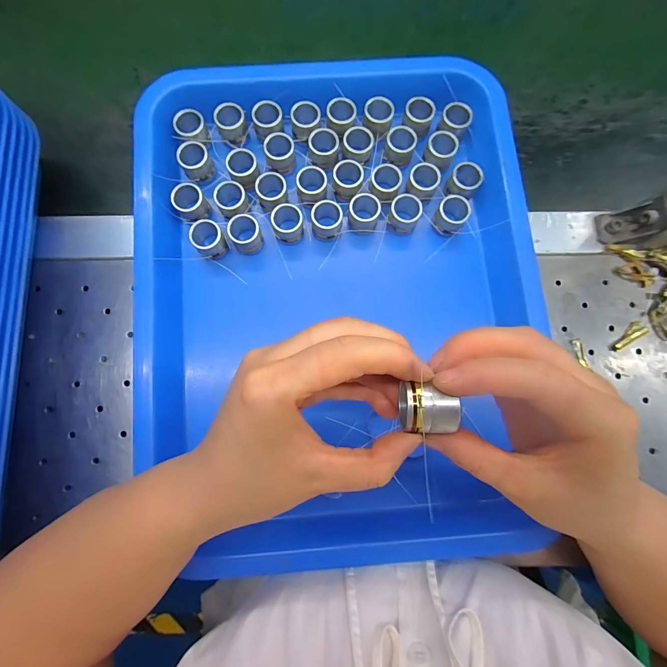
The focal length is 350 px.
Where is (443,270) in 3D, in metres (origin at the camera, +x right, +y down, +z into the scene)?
(0.095, -0.054, 0.304)

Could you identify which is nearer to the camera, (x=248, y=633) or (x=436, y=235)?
(x=248, y=633)

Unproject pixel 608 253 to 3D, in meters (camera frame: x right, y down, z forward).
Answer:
(0.239, -0.069, 0.306)

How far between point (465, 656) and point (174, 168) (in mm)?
378

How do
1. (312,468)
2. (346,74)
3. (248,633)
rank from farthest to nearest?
(346,74)
(248,633)
(312,468)

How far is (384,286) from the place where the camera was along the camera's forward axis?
317 millimetres

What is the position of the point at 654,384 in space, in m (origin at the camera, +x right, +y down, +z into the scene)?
(0.263, 0.042, 0.286)

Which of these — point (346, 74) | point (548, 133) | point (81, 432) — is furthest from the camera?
point (548, 133)

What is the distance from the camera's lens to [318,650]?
7.04 inches

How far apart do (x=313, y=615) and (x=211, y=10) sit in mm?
521

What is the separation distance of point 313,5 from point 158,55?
0.161m

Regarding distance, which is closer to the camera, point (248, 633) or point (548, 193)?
point (248, 633)

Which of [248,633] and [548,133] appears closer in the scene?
[248,633]

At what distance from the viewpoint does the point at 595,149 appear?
1.072ft

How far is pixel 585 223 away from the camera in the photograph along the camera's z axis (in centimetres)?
30.9

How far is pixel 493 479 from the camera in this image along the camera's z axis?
15.8 centimetres

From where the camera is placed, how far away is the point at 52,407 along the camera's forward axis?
268mm

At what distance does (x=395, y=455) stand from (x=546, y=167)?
0.317 meters

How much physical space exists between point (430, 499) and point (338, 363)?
184 millimetres

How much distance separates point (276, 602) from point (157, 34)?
49.9 centimetres

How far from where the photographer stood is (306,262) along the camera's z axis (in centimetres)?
30.9

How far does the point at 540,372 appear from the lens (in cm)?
13.6

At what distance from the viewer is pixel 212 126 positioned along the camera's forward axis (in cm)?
29.7
